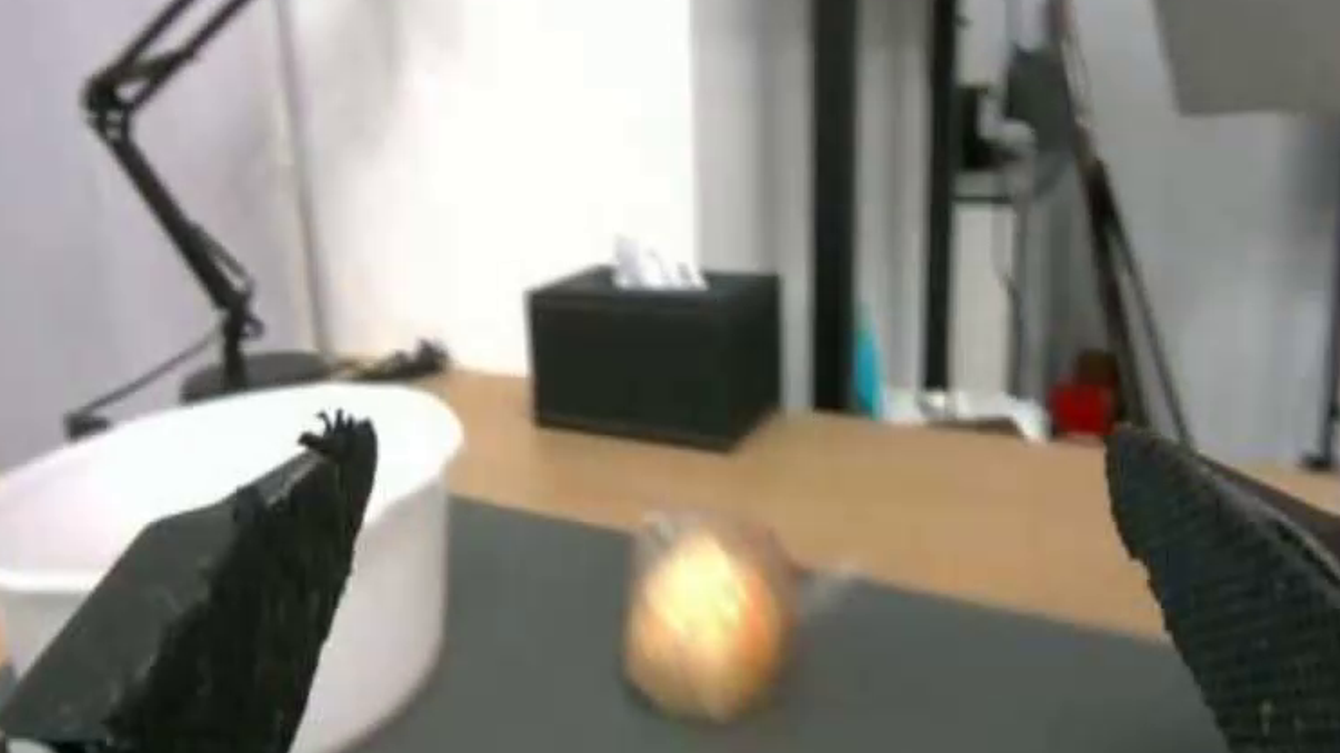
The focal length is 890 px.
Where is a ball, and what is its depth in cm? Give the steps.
Location: (705, 616)
Endpoints: (627, 607), (794, 631)
Apparent span = √((794 − 627)² + (631 − 607)²) = 169 px
Physical span ≈ 8.2 cm
Depth = focal length × physical span ÷ apparent span = 890 × 8.2 ÷ 169 = 43.2 cm
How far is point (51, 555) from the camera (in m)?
0.444
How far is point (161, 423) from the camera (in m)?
0.521
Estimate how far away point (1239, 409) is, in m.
2.711
